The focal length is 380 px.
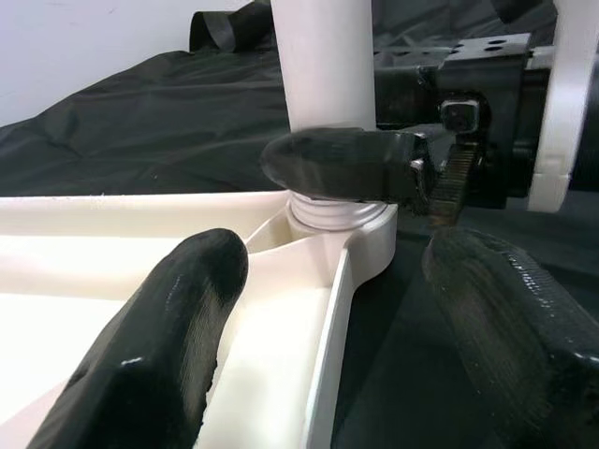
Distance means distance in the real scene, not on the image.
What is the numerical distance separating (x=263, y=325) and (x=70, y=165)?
339mm

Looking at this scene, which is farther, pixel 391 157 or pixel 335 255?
pixel 335 255

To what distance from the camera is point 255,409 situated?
0.471 ft

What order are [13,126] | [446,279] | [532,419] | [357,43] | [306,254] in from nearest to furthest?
[532,419]
[446,279]
[357,43]
[306,254]
[13,126]

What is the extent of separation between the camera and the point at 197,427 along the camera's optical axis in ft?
0.224

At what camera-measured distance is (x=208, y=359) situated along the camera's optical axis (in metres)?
0.074

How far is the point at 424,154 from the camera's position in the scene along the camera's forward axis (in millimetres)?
120

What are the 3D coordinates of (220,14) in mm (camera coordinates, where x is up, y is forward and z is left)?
(374, 678, 150)

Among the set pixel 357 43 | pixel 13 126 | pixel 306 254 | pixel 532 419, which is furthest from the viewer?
pixel 13 126

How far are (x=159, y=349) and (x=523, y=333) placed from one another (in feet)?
0.192

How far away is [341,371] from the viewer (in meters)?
0.161

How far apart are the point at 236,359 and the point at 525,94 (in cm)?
14.5

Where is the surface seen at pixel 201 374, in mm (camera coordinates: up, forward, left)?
(-28, 70, 19)

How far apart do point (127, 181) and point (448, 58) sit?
29.1cm

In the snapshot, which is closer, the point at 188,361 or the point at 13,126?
the point at 188,361

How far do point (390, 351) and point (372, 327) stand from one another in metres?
0.015

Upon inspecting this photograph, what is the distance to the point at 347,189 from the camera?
0.129 meters

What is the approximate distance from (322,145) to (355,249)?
0.196ft

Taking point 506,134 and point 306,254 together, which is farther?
point 306,254

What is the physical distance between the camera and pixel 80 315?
0.208m

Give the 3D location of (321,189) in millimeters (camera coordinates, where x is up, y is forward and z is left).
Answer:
(12, 135, -6)

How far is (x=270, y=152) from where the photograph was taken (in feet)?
0.474

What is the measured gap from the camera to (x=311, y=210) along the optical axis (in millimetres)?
168
